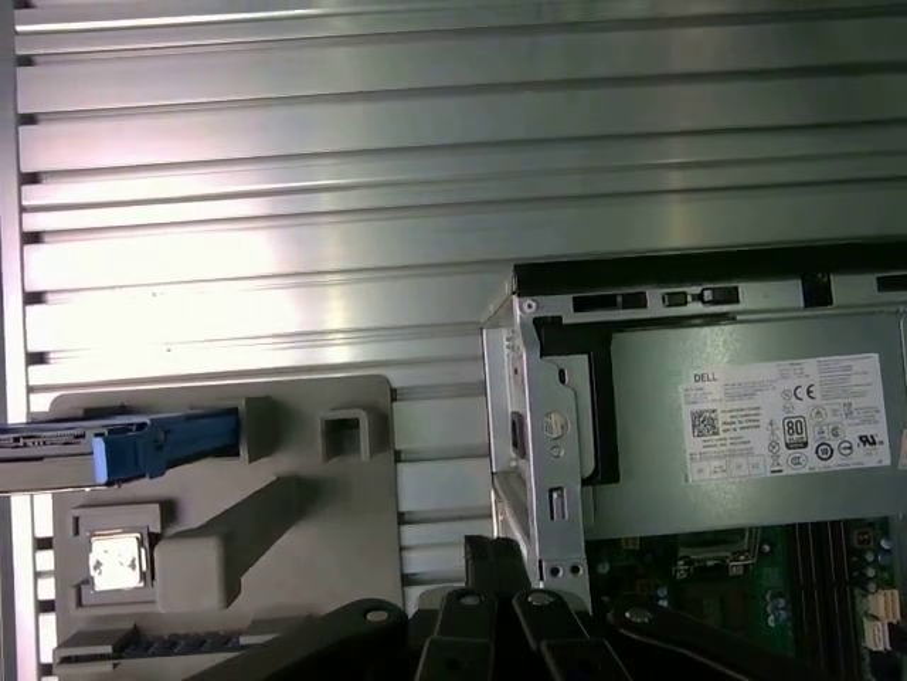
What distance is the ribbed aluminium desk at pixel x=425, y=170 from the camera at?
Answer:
Around 0.372 meters.
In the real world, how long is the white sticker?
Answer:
Around 0.077 meters.
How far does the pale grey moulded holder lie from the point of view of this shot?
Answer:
Around 0.216 meters.
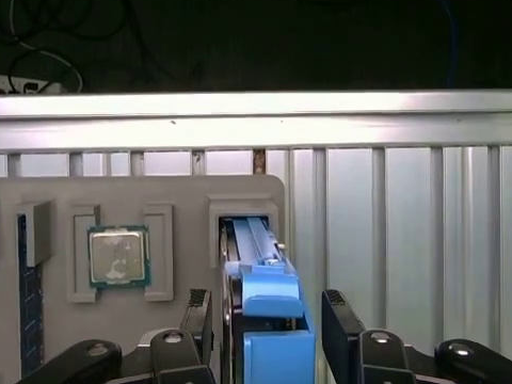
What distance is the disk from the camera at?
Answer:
Around 0.119 meters.
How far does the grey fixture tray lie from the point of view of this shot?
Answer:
Around 0.269 meters.
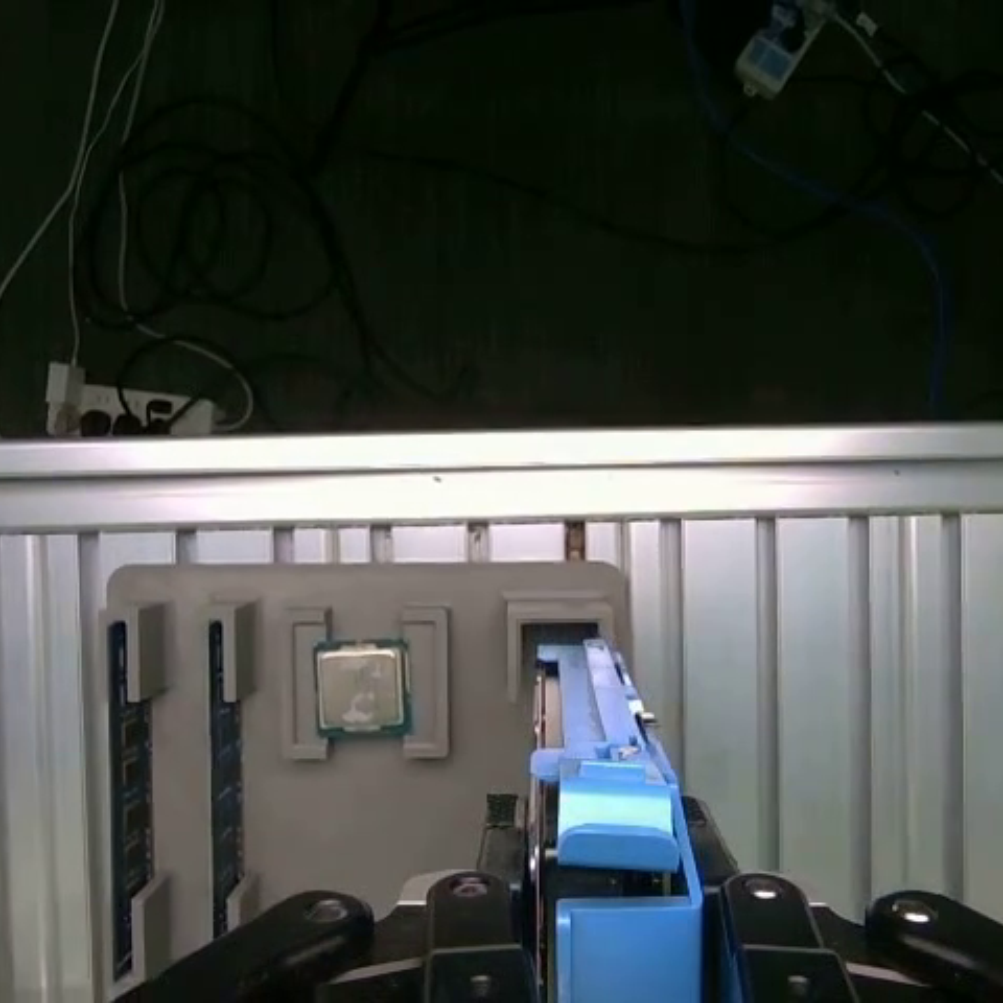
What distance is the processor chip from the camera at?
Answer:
Around 0.320 meters.
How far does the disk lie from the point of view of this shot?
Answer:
Around 0.178 meters.
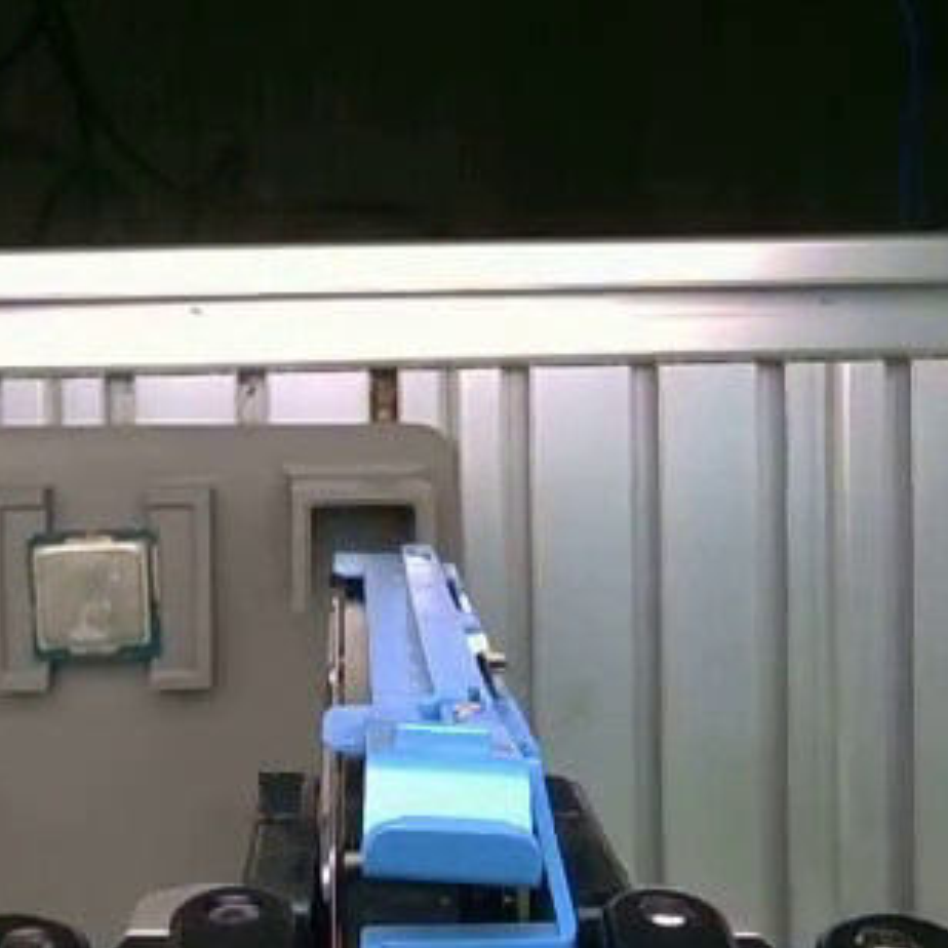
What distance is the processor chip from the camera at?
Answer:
Around 0.348 meters.
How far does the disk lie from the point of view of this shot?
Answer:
Around 0.129 meters.
